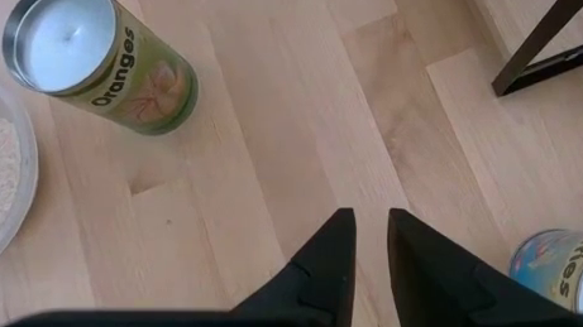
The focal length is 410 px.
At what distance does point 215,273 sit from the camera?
0.292m

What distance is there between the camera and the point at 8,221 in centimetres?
28.4

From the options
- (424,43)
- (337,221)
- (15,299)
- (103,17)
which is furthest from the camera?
(15,299)

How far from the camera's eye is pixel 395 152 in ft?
0.909

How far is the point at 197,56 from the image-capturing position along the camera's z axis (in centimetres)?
32.6

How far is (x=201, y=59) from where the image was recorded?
325 mm

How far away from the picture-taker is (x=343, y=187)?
0.281 meters

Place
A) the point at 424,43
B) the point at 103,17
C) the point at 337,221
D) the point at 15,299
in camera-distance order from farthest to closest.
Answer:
the point at 15,299 → the point at 424,43 → the point at 103,17 → the point at 337,221

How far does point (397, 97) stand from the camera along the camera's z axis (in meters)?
0.283

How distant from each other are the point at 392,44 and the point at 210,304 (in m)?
0.225

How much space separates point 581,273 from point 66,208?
0.337 m

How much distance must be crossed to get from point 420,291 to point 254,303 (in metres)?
0.034

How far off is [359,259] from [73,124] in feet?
0.808

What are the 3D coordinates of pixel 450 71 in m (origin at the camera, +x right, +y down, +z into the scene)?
(0.113, -0.066, 0.277)

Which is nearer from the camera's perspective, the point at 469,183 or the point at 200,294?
the point at 469,183

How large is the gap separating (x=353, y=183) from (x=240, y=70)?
123mm

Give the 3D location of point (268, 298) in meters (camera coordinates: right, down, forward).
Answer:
(-0.003, 0.020, 0.060)

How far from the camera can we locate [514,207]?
0.252 metres

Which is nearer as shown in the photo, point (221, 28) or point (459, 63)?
point (459, 63)

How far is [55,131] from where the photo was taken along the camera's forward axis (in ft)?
1.126

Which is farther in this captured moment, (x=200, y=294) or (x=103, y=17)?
(x=200, y=294)

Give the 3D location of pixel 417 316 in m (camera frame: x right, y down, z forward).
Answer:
(0.025, 0.030, 0.077)

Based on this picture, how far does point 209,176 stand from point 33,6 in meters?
0.143
